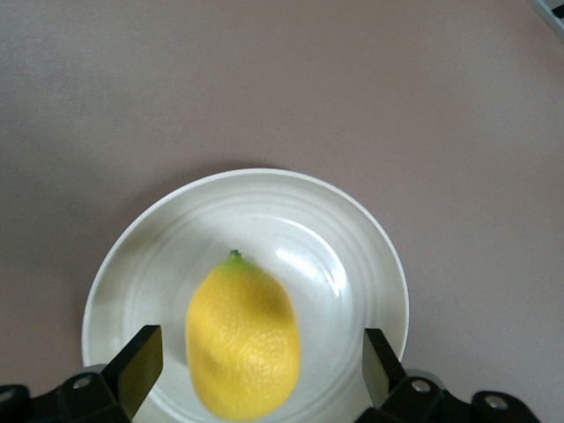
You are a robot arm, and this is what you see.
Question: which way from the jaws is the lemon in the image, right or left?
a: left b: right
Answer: a: left

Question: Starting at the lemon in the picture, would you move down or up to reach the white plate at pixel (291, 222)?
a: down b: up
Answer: b: up

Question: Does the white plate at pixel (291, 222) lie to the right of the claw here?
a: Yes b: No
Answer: a: Yes

